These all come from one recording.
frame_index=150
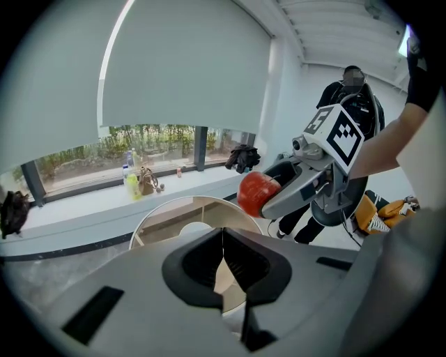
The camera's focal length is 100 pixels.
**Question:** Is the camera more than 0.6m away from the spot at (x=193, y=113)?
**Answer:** yes

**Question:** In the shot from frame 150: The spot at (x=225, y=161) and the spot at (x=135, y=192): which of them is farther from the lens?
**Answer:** the spot at (x=225, y=161)

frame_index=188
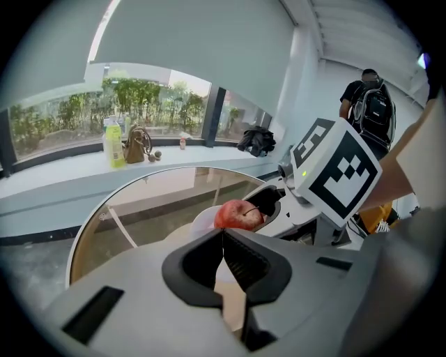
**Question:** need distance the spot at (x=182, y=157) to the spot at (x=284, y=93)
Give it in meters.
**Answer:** 1.69m

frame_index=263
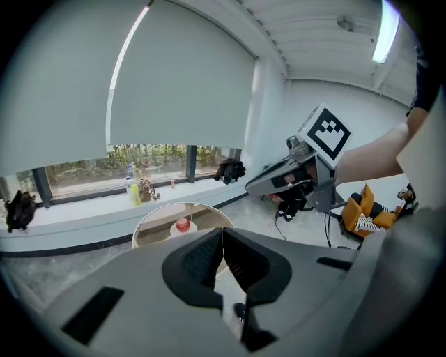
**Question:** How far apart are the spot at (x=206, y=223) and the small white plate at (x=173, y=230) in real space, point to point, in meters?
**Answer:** 0.24m

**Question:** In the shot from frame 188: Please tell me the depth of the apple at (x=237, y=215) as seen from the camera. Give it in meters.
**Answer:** 0.14m

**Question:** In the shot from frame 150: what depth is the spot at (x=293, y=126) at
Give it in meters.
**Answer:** 2.00m

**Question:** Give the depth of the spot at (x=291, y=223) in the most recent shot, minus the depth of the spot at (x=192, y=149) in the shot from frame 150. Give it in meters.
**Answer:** 0.32m

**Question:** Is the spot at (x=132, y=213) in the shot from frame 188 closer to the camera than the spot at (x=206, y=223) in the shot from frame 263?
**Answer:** yes

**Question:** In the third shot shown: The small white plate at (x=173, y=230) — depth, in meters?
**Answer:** 0.56m

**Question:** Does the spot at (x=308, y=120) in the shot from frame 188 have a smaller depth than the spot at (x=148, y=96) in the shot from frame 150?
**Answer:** no

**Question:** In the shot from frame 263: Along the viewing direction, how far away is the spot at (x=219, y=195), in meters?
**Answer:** 1.55m

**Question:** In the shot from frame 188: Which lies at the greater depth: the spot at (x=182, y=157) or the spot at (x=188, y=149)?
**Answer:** the spot at (x=188, y=149)

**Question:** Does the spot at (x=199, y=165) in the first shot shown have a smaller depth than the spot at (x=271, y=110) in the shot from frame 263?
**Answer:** yes

